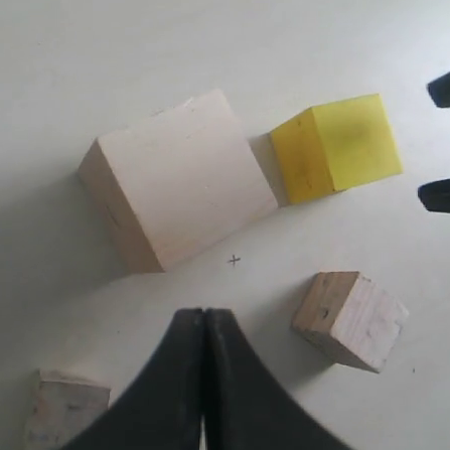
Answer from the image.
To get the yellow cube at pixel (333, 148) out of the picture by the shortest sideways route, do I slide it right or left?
Right.
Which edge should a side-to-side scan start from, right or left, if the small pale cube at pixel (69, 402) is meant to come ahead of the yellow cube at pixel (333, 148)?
Left.
